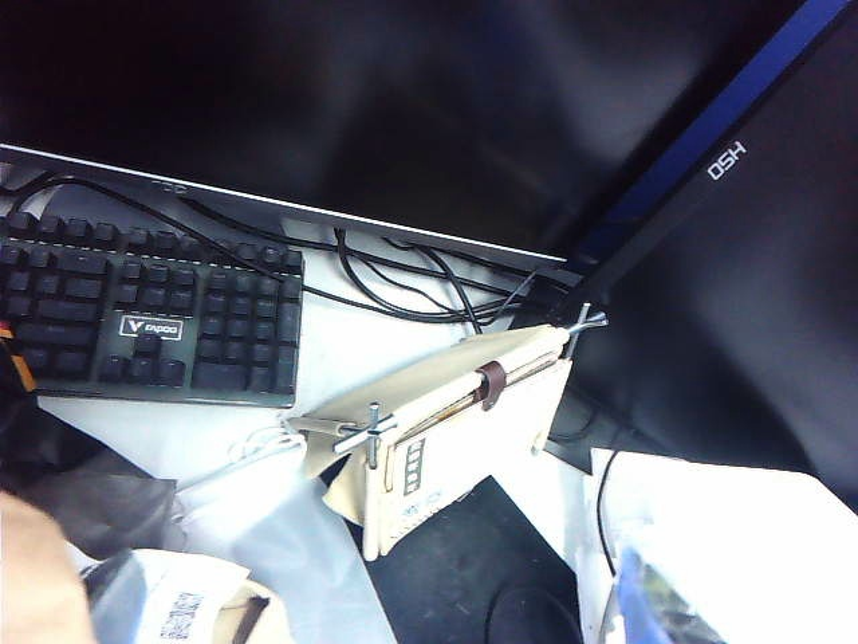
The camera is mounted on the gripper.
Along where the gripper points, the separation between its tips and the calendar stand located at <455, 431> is 0.270 m.
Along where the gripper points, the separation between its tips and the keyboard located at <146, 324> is 0.333 m.
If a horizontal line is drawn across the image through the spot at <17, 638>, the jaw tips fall above it.
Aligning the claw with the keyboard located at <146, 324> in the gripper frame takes 0.221 m to the left and 0.167 m down.
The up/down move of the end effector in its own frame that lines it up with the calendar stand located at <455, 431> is 0.216 m down.
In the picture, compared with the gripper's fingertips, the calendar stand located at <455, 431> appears higher.
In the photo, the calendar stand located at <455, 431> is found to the right of the gripper.
